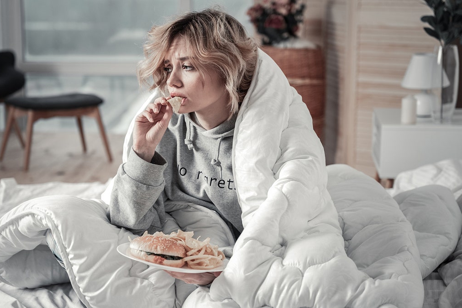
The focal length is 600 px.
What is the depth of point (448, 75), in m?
2.811
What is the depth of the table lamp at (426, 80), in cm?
279.5
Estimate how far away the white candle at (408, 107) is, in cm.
279.9
